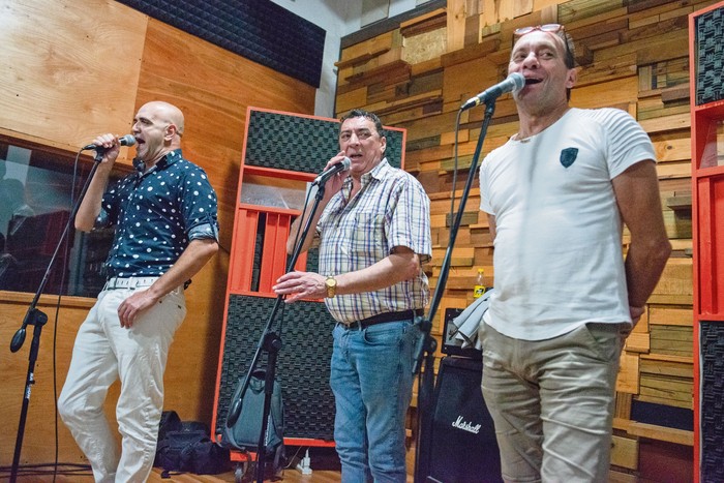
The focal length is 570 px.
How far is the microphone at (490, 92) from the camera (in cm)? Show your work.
Opposite edges: (460, 108), (526, 80)
Physical span across the view ≈ 16.7 cm
Span in pixels = √((526 - 460)² + (108 - 80)²) = 72 px
Depth = focal length × physical span / span in pixels = 570 × 16.7 / 72 = 132.2 cm
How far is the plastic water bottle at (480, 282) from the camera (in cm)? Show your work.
Opposite edges: (480, 268), (475, 299)
Physical span across the view ≈ 18.9 cm
Span in pixels = √((480 - 475)² + (299 - 268)²) = 31 px
Depth = focal length × physical span / span in pixels = 570 × 18.9 / 31 = 347.5 cm
